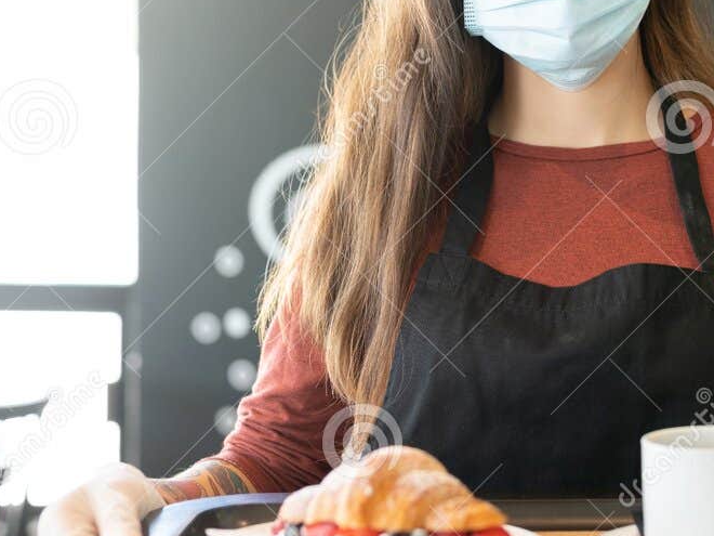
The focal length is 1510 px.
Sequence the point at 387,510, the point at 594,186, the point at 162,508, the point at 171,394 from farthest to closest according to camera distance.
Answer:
the point at 171,394, the point at 594,186, the point at 162,508, the point at 387,510

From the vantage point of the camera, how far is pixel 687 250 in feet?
4.50

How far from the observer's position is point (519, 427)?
4.44 ft

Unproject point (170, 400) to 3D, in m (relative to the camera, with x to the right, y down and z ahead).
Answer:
(-0.43, 0.31, 3.58)

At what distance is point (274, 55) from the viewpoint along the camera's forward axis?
11.6 feet

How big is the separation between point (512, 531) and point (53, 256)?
2963 millimetres

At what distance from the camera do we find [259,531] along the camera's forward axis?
3.73 feet

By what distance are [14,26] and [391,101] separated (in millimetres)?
2521

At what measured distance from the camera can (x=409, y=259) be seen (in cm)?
144

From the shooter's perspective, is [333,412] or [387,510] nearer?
[387,510]

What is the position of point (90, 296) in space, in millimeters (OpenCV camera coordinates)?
(-658, 71, 3858)

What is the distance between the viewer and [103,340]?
12.8ft

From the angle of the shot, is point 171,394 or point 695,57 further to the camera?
point 171,394

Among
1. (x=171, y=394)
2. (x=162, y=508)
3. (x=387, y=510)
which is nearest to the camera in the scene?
(x=387, y=510)

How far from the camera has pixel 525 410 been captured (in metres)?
1.35

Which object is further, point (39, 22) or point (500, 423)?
point (39, 22)

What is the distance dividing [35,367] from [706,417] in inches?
112

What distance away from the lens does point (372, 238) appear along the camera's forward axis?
4.79 feet

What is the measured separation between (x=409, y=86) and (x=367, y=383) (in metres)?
0.30

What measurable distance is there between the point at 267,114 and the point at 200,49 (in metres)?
0.21

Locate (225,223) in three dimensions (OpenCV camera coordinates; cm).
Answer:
(-30, -10, 357)

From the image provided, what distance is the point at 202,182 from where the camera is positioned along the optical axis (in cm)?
357

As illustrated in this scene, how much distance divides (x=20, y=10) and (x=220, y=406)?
1.11 meters
